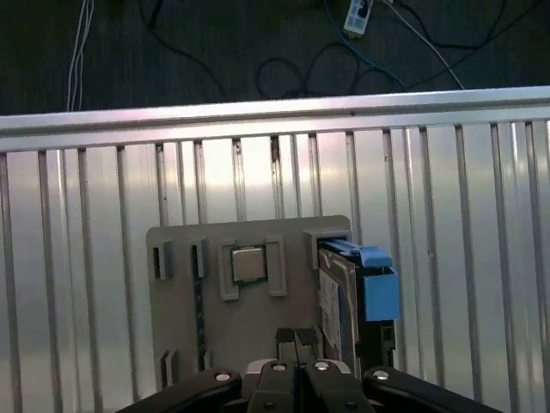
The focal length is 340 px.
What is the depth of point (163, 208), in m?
0.36
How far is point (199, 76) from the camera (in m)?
1.19
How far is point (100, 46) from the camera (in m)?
1.18
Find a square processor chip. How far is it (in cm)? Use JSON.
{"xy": [249, 264], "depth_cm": 33.6}
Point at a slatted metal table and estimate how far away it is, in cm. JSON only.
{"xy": [86, 257], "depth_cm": 34.9}
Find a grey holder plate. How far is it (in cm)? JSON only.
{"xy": [249, 327], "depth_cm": 34.4}
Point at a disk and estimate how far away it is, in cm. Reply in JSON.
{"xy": [337, 297], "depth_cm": 24.7}
